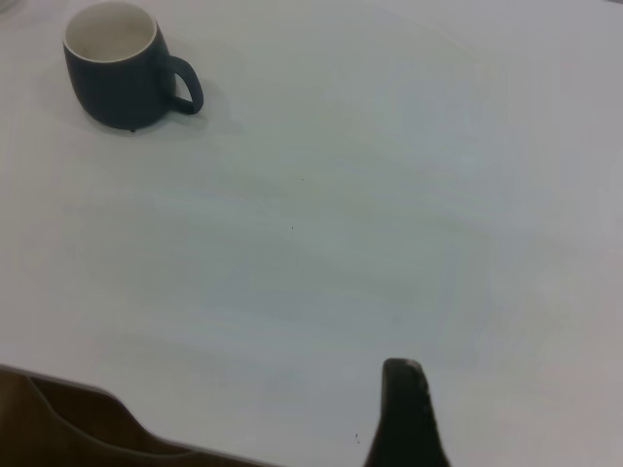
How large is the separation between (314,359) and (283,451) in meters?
0.074

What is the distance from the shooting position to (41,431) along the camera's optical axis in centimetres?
120.0

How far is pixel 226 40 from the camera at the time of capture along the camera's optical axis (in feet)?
2.110

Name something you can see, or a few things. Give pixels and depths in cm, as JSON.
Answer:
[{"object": "grey cup", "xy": [123, 83], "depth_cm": 51.6}]

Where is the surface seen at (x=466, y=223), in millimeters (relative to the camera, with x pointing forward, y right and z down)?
(538, 145, -14)

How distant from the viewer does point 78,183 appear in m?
0.549

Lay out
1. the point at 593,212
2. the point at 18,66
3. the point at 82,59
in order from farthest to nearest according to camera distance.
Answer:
the point at 18,66, the point at 593,212, the point at 82,59

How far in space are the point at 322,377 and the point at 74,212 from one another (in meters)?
0.266

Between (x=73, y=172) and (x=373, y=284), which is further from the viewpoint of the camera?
(x=73, y=172)

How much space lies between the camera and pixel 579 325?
1.611ft

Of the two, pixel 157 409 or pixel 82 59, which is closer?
pixel 157 409

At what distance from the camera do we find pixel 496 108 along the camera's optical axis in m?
0.605

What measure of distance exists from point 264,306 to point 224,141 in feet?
0.586

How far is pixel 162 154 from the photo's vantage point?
1.862ft

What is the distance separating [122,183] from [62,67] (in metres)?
0.164

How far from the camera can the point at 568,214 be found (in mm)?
545

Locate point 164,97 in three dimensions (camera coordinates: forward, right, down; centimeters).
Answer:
(56.1, -13.3, -13.3)

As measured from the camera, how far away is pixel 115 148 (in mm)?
569
